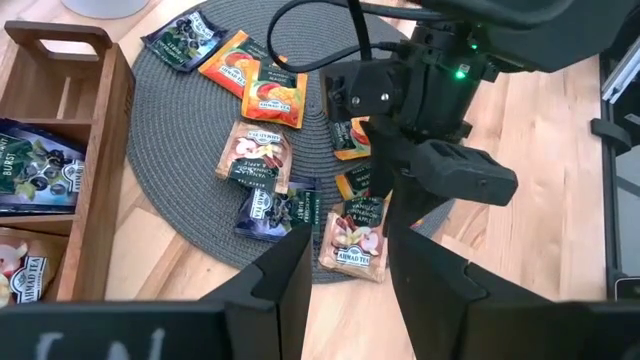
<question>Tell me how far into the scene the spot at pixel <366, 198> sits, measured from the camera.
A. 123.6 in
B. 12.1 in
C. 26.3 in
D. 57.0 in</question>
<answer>B. 12.1 in</answer>
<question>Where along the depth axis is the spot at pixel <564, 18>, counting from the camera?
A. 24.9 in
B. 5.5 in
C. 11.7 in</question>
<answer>B. 5.5 in</answer>
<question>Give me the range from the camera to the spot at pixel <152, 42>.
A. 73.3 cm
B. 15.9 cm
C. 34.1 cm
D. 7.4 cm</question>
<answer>C. 34.1 cm</answer>
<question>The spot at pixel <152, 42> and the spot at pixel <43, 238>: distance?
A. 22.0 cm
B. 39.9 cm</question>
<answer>A. 22.0 cm</answer>
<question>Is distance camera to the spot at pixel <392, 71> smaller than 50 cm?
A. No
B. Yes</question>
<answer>B. Yes</answer>
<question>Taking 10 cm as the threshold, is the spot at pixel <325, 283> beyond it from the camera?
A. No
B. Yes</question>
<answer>B. Yes</answer>
